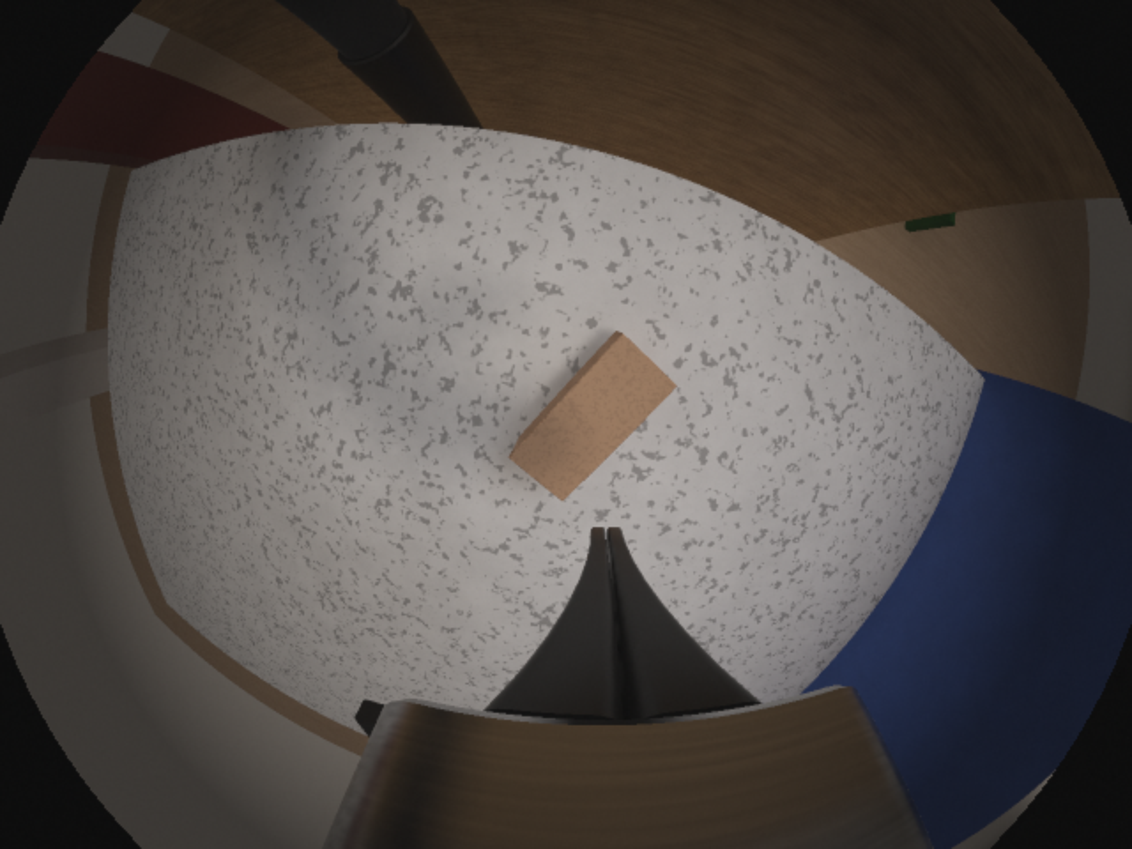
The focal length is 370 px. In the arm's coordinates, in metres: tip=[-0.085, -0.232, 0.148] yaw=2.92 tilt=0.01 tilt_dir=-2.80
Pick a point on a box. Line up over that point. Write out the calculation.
Box: at (591, 416)
Going straight down, the gripper lands at: (595, 431)
Gap right in the picture ≈ -0.003 m
Gap up in the picture ≈ 0.011 m
Picture right, in the arm's axes = (cos(yaw), sin(yaw)) = (cos(2.92), sin(2.92)) = (-0.976, 0.220)
Picture up, in the arm's axes = (-sin(yaw), cos(yaw)) = (-0.220, -0.976)
Move = gap right × picture right + gap up × picture up = -0.003 × (-0.976, 0.220) + 0.011 × (-0.220, -0.976) = (0.001, -0.011) m
Goal = tip + move = (-0.085, -0.232) + (0.001, -0.011) = (-0.084, -0.243) m
Distance to move = √(0.001² + (-0.011)²) = 0.011 m
Already lined up (within 0.02 m)? 0.011 < 0.02, so yes
